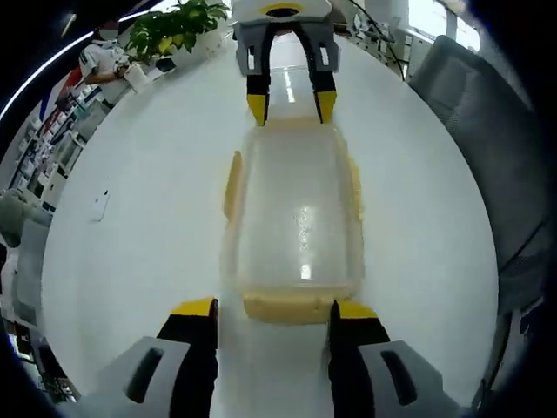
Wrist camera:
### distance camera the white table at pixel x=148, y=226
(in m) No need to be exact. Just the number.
0.18

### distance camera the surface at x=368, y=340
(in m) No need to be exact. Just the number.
0.06

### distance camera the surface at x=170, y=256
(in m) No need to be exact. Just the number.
0.16

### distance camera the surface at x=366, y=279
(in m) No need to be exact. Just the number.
0.12

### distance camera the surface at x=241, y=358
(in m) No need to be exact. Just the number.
0.11

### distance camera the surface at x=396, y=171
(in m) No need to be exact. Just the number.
0.16

